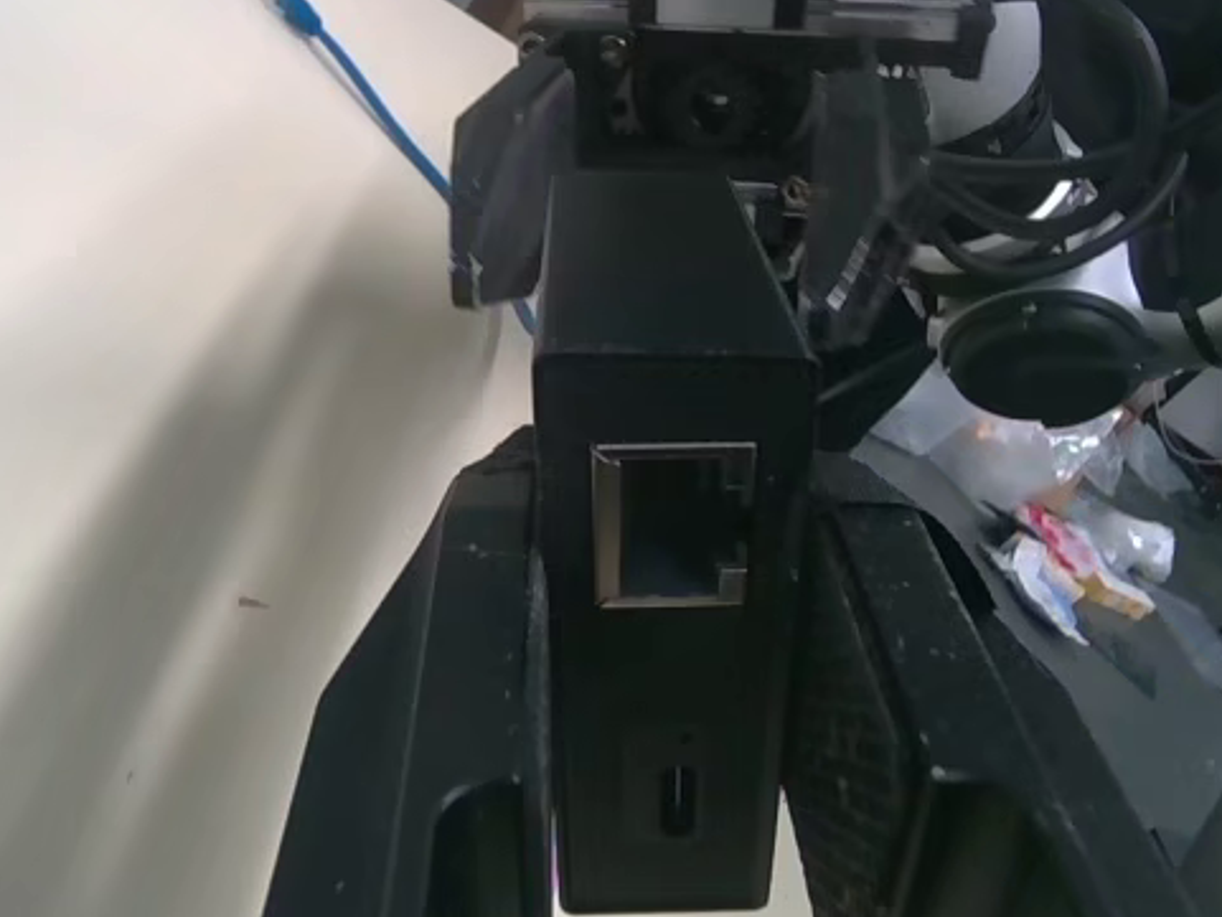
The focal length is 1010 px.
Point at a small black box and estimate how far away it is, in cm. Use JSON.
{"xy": [669, 532], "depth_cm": 7.4}
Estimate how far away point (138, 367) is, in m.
0.246
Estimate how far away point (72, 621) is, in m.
0.187
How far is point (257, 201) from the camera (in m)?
0.331
